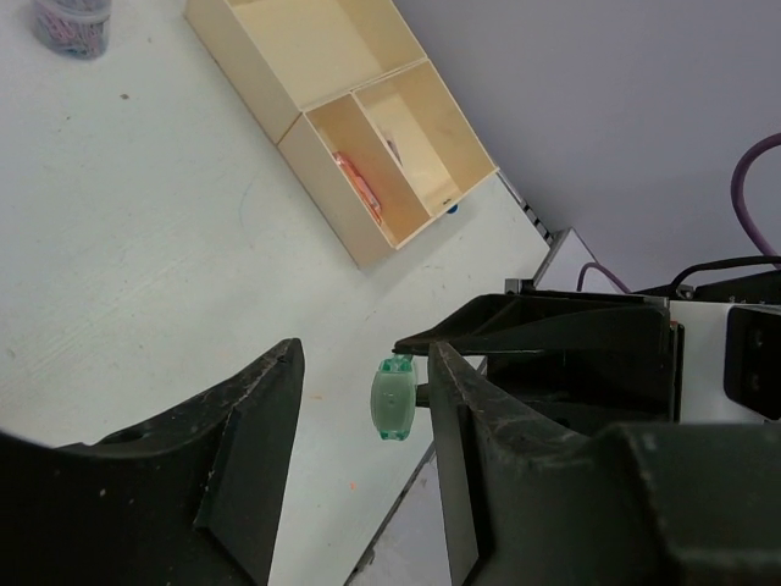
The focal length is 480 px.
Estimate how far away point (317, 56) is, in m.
0.588
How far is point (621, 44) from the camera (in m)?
0.590
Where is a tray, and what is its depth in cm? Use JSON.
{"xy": [319, 160], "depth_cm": 49.4}
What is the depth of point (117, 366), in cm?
39.5
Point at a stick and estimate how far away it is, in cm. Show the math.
Pixel: (393, 401)
Opposite edges: (393, 354), (393, 440)
Span in pixels = 440 - 354 = 86 px
True span ≈ 2.8 cm
Depth = focal length · true span / span in pixels = 480 · 2.8 / 86 = 15.6 cm
